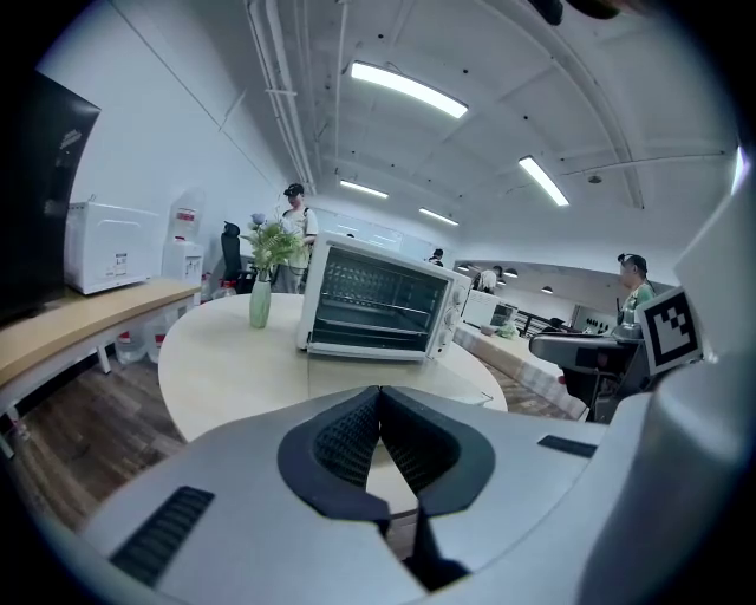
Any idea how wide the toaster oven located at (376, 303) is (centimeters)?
26.5

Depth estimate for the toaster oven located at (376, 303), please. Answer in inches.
25.8

